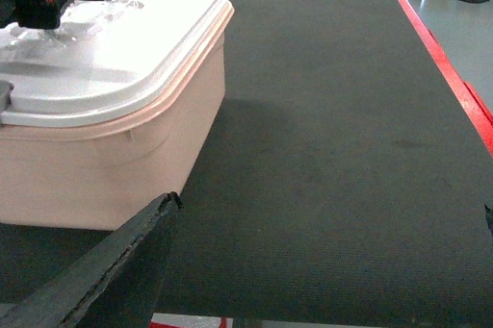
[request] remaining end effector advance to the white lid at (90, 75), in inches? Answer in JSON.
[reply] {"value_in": 7.3}
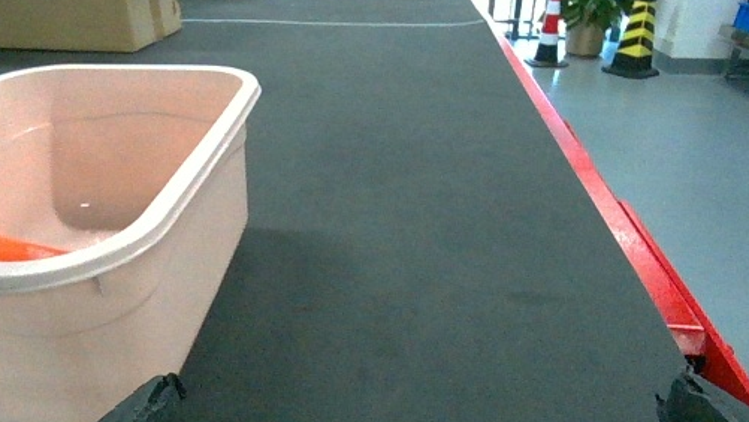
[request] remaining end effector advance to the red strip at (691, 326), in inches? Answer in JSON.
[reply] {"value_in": 12.0}
